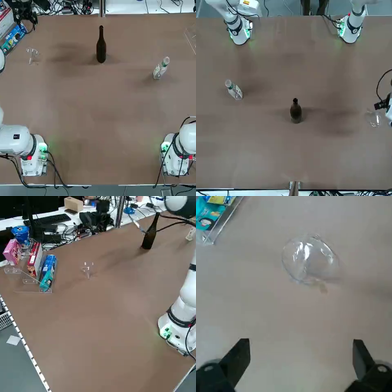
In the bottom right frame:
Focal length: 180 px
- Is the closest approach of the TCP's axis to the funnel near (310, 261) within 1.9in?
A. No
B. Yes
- A. No
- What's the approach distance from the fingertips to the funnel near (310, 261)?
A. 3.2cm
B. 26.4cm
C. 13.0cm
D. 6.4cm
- B. 26.4cm
